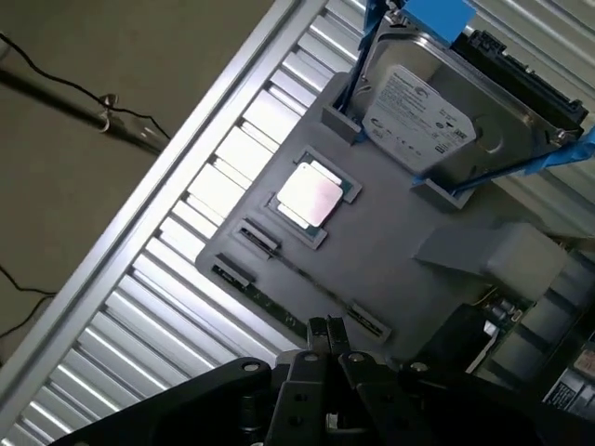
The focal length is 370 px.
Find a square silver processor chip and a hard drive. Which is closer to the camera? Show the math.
Square silver processor chip: at (311, 194), depth ≈ 29.0 cm
Hard drive: at (446, 111), depth ≈ 19.1 cm
Compare the depths: 19.1 < 29.0
Closer to the camera: hard drive
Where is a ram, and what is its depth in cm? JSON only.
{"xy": [265, 299], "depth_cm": 29.4}
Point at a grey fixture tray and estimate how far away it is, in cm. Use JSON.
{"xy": [390, 233], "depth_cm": 30.1}
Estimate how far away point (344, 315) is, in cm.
29.9
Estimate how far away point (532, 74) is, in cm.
15.5
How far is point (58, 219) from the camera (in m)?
1.169
